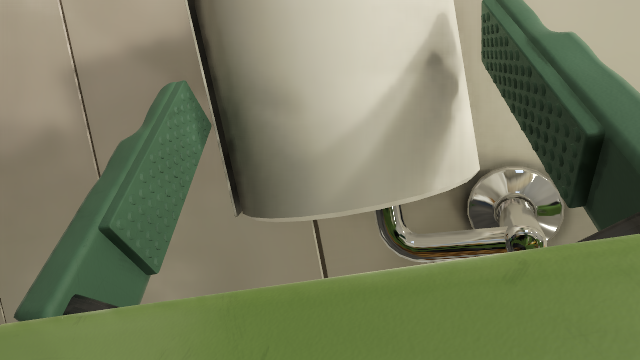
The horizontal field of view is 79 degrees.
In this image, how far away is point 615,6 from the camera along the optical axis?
189 millimetres

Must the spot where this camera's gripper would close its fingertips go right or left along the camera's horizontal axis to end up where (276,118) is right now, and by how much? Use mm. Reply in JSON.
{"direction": "left", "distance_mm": 18}

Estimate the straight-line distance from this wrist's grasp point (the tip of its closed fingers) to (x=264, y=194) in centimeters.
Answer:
5.1

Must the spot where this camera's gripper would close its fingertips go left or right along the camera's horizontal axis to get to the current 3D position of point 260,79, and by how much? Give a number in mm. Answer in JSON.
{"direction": "left", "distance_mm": 24}

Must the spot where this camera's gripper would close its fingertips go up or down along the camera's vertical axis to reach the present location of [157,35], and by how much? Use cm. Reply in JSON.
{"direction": "up", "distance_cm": 7.2}

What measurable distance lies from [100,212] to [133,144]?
27 mm

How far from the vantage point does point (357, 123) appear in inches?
4.93

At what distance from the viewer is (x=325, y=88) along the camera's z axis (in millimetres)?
125

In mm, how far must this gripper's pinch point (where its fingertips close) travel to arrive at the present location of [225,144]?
57

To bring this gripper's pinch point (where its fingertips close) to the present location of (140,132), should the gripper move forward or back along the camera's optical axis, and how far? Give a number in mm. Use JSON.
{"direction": "back", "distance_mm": 19}

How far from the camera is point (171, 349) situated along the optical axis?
50 mm

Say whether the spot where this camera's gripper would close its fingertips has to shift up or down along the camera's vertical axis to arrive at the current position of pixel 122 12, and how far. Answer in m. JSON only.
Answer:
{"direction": "up", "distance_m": 0.094}

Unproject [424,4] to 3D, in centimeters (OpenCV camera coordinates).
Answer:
(3.5, -5.8, 13.0)

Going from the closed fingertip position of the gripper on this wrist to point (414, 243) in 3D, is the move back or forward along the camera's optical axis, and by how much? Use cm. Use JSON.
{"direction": "forward", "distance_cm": 2.9}

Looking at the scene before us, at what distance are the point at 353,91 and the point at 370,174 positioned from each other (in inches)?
1.07

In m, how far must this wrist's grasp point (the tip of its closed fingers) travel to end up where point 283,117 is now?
0.03

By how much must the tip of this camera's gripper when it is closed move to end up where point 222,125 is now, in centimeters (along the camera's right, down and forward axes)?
(-4.4, 1.7, 2.1)

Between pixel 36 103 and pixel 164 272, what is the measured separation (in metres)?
0.20

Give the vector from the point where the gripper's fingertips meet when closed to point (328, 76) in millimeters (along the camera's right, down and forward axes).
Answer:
(-1, 6, -17)

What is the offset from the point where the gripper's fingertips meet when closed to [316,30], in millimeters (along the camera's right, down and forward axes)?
(-5, -8, -18)
